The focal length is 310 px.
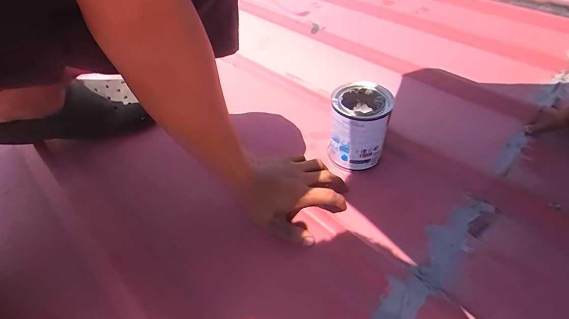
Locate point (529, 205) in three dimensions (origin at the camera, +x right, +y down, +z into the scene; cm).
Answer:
(31.7, 6.0, 40.7)

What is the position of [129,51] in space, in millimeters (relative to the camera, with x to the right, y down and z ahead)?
(-114, -80, 231)

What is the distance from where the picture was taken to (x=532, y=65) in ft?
2.129

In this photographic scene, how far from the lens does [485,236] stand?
0.389 metres

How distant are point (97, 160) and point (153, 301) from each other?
0.932ft

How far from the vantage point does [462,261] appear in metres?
0.370

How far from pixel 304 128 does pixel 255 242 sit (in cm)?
23.3

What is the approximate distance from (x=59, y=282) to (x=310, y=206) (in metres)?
0.319

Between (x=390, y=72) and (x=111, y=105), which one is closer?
(x=111, y=105)

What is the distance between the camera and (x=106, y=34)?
0.743 feet

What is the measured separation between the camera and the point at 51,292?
14.68 inches

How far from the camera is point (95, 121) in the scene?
520 mm

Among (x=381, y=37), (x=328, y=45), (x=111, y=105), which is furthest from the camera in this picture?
(x=381, y=37)

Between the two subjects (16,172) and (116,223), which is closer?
(116,223)

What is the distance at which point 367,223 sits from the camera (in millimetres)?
410

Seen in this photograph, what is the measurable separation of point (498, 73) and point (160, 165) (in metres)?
0.773

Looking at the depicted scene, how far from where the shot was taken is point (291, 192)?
39.7 centimetres

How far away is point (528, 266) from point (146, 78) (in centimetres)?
44.9

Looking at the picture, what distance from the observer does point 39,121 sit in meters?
0.490

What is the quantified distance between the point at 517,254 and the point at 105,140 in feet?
1.993

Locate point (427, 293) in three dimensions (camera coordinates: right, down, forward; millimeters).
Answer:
(150, 141, 328)

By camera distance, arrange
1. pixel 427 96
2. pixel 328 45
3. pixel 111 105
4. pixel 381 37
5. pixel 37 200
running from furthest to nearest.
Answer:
pixel 381 37 > pixel 328 45 > pixel 427 96 > pixel 111 105 > pixel 37 200

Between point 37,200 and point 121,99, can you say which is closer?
point 37,200
